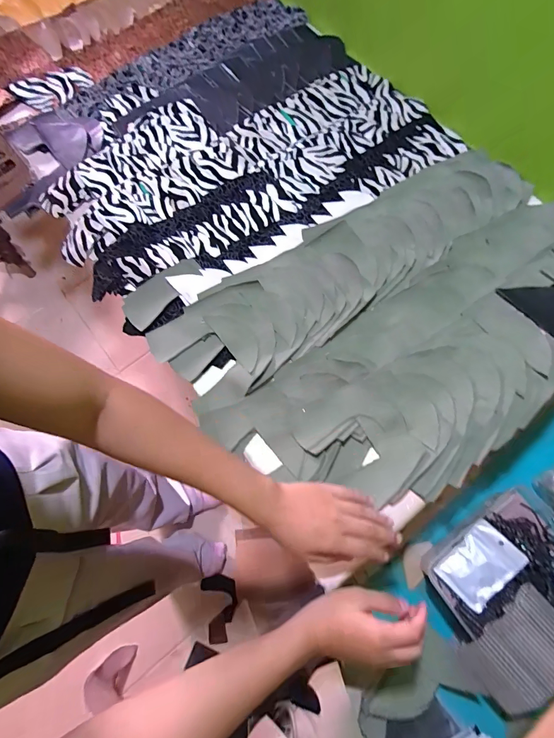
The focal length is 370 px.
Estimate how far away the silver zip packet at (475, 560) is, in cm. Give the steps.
Endpoints: (506, 538), (454, 592)
Physical size ≈ 10.0 cm
Size in pixels = √((506 − 454)² + (592 − 538)²) = 75 px
Distance from the camera = focal length × physical size / size in pixels = 370 × 10.0 / 75 = 49.3 cm
